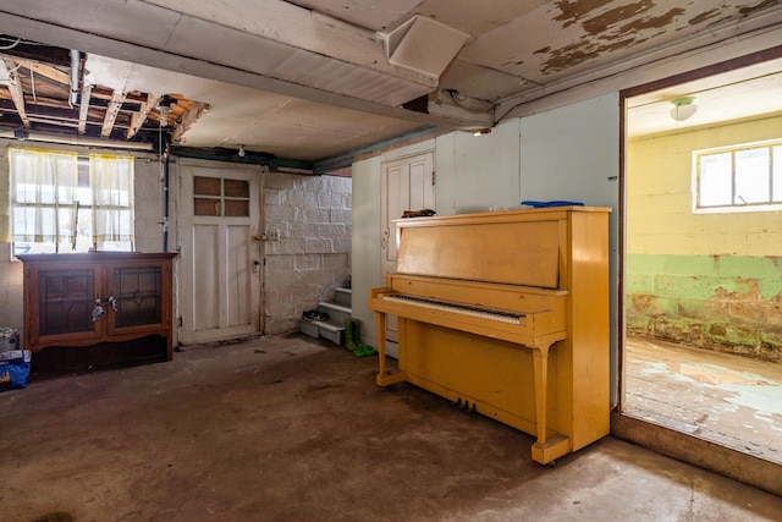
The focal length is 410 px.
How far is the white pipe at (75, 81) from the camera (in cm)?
260.4
